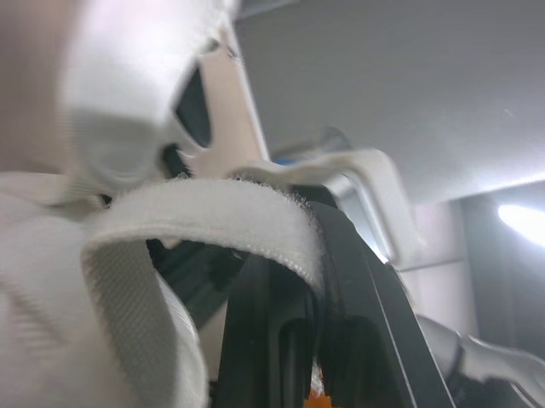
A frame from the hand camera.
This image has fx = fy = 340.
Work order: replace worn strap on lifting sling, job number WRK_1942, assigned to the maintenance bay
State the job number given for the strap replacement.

WRK_1942

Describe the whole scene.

A pale fabric strap loops across the foreground in front of black gripper parts, with white and beige plastic-looking pieces around it. A plain grey surface fills the upper right, and a bright light shines at the right edge. Pale, blurry material fills the left side.

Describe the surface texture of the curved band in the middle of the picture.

It has a woven, fabric-like texture with a fine ribbed weave.

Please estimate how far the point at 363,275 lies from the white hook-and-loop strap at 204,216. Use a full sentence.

Taking depth into account, the point at 363,275 and the white hook-and-loop strap at 204,216 are 3.0 cm apart.

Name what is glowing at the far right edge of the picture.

A bright white light

